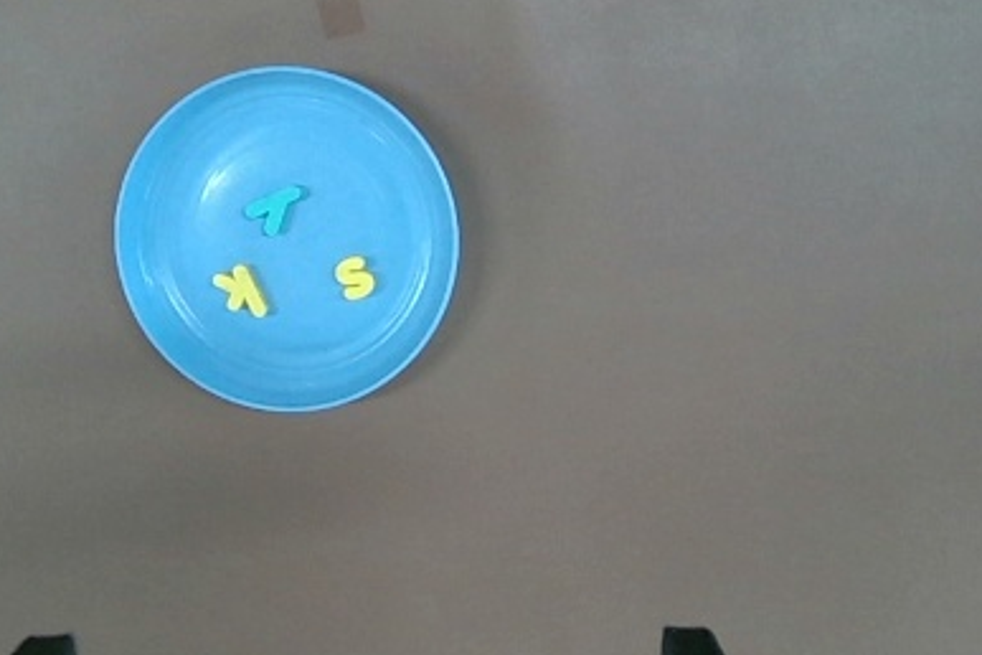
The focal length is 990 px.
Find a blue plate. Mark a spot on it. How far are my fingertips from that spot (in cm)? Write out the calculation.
Where the fingertips would meet: at (375, 649), depth ≈ 16.4 cm
Blue plate: at (189, 166), depth ≈ 57.2 cm
Forward = object depth − fingertip depth = 57.2 − 16.4 = 40.8 cm
Right of the fingertips ≈ -13.4 cm
Down from the fingertips ≈ -12.7 cm
Distance = √(forward² + right² + down²) = √(40.8² + (-13.4)² + (-12.7)²) = 44.8 cm
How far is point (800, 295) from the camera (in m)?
0.58
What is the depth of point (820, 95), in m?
0.56
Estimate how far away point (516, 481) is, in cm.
60.1
